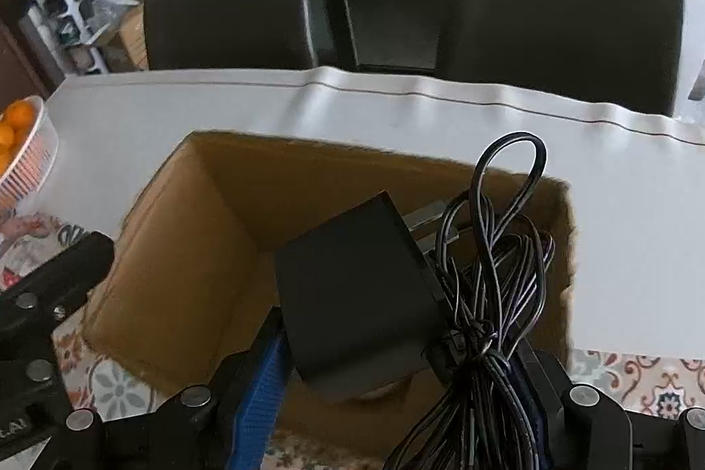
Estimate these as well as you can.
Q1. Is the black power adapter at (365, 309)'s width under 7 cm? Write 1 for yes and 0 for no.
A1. 1

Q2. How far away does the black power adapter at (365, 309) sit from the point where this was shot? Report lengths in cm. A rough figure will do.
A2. 10

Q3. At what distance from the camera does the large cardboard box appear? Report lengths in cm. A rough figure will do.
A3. 27

